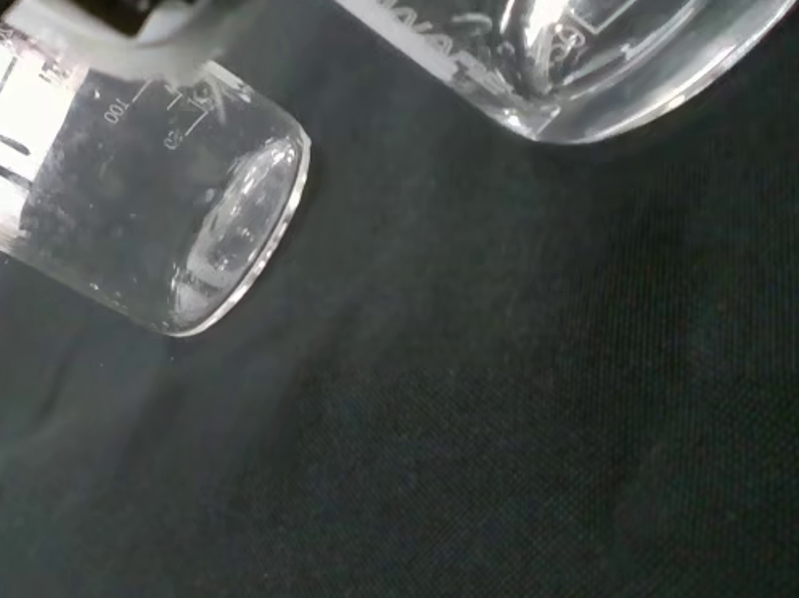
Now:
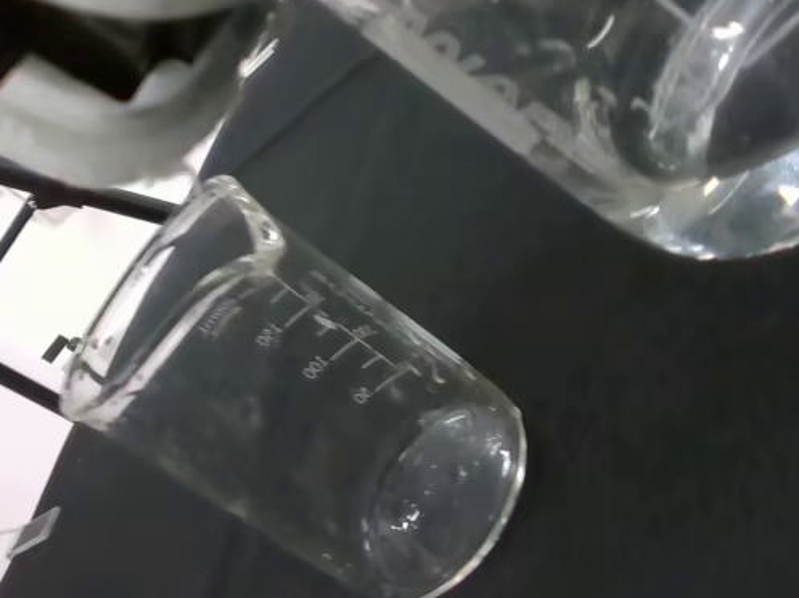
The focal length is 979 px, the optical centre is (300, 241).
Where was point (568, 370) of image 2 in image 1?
[359, 89]
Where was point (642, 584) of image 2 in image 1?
[365, 275]
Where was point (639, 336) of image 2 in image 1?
hidden
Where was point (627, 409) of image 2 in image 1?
[394, 114]
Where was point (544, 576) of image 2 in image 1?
[297, 285]
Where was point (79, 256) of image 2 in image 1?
hidden
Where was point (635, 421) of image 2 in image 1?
[397, 124]
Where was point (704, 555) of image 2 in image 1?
[417, 237]
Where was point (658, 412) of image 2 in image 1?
[416, 111]
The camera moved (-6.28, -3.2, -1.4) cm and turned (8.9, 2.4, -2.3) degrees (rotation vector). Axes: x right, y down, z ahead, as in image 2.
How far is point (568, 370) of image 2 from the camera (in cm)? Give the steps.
Same point in image 1: (359, 89)
Lens distortion: small
Corrected for the turn = (359, 89) rotated by (-8.9, -2.4, 2.3) degrees = (320, 244)
Shift in x = 320 − 568 = -248 px
Pixels from centre = 320 − 300 = 20 px
Depth = (focal length × move right − pixels from centre × move ahead) / shift = (979 × (-6.28) − 20 × (-1.4)) / (-248) = (-6148.12 − (-28)) / (-248) = -6120.12 / (-248) = 24.7 cm
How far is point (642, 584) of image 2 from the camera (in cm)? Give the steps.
Same point in image 1: (365, 275)
Lens distortion: small
Corrected for the turn = (365, 275) rotated by (-8.9, -2.4, 2.3) degrees = (320, 431)
Shift in x = 320 − 642 = -322 px
Pixels from centre = 320 − 300 = 20 px
Depth = (focal length × move right − pixels from centre × move ahead) / shift = (979 × (-6.28) − 20 × (-1.4)) / (-322) = (-6148.12 − (-28)) / (-322) = -6120.12 / (-322) = 19.0 cm
